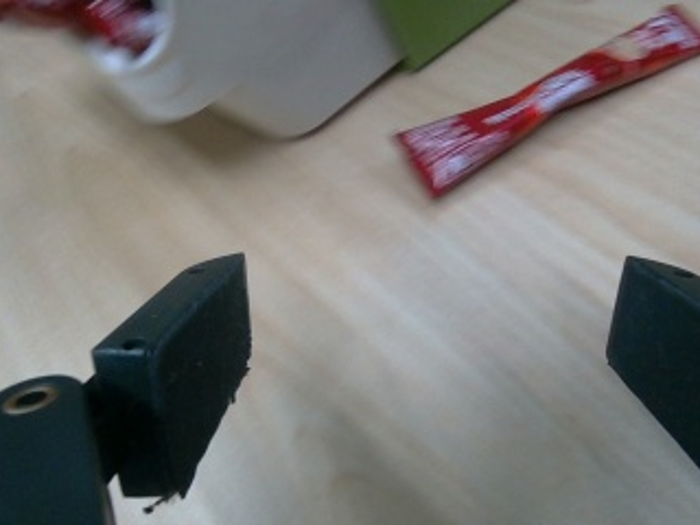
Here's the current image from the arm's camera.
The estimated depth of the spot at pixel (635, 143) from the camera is 16.3 cm.
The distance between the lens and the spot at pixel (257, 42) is 14.6 cm.
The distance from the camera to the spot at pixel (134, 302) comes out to 15.8 cm.
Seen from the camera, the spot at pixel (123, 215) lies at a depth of 18.2 cm.
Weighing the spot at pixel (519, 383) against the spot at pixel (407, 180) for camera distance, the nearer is the spot at pixel (519, 383).
